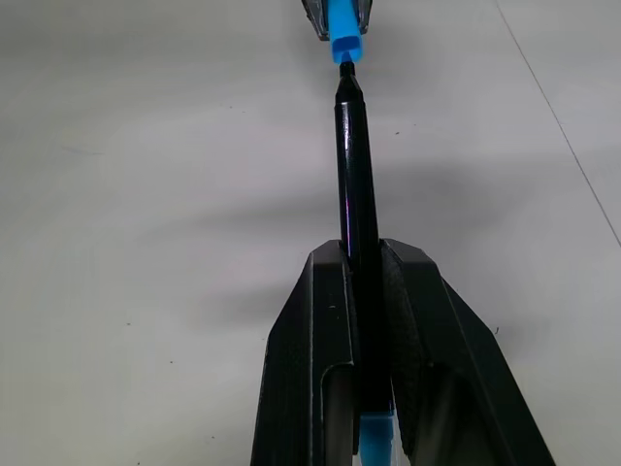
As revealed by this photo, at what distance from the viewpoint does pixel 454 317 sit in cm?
6.5

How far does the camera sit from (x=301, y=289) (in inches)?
2.89

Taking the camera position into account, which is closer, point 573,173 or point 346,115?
point 346,115

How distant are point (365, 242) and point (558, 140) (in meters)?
0.228

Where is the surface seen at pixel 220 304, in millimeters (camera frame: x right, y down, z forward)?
(-38, 32, 169)

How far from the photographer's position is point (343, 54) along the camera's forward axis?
0.368 ft

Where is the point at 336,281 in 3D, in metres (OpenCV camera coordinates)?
(0.006, 0.009, 0.073)

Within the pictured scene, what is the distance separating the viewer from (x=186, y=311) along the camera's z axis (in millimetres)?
165

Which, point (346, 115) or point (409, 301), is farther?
point (346, 115)

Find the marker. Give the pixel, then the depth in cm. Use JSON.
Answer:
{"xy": [353, 169], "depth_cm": 9.8}

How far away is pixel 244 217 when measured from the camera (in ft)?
0.609

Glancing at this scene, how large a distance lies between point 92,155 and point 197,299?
0.089 m

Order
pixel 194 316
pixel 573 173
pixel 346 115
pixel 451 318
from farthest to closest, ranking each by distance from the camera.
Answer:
pixel 573 173
pixel 194 316
pixel 346 115
pixel 451 318

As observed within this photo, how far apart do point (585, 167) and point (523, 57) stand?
0.285 feet

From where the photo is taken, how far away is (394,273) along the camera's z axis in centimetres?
7.7

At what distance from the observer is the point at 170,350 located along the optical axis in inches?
6.19

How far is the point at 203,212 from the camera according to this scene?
0.183m

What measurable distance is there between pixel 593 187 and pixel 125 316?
27.6 centimetres
